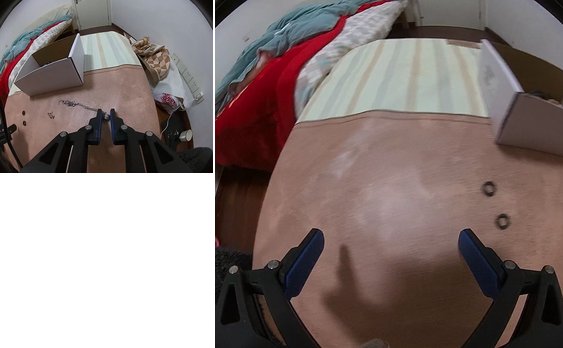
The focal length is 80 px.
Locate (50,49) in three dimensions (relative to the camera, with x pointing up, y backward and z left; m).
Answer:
(0.122, -0.181, 0.167)

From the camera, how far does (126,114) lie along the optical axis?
0.424 ft

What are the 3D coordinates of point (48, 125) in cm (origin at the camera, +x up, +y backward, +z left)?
(-7.0, -12.3, 11.5)

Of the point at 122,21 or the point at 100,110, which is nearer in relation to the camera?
the point at 100,110

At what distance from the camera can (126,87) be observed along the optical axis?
0.157 meters

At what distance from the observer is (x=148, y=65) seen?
48.3cm

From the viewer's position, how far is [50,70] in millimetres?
115

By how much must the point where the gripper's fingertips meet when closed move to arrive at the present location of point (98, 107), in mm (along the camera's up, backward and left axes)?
(7, -10, 14)

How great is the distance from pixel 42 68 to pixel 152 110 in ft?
0.685

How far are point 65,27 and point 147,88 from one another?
165.4cm

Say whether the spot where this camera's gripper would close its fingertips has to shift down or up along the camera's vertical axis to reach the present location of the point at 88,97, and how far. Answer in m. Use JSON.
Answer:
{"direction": "up", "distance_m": 0.023}

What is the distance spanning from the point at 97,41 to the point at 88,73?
6.64 inches

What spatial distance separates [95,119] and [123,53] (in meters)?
0.199

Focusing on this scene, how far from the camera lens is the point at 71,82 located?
0.151 metres

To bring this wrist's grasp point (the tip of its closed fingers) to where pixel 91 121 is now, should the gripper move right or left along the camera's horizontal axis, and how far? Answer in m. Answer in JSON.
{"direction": "left", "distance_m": 0.018}

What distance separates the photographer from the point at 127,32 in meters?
1.208

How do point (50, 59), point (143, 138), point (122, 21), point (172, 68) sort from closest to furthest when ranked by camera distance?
point (143, 138) < point (50, 59) < point (172, 68) < point (122, 21)

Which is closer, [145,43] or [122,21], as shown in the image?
[145,43]

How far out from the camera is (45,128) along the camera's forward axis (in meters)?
0.120

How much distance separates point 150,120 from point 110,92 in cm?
9.0

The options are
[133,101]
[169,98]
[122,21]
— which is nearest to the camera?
[133,101]

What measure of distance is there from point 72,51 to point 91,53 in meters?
0.122

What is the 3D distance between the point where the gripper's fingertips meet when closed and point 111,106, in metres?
0.016

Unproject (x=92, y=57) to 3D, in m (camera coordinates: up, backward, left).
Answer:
(0.094, -0.217, 0.037)

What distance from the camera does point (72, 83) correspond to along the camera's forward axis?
0.155 m

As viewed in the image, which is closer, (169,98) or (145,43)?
(169,98)

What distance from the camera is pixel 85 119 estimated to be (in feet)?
0.425
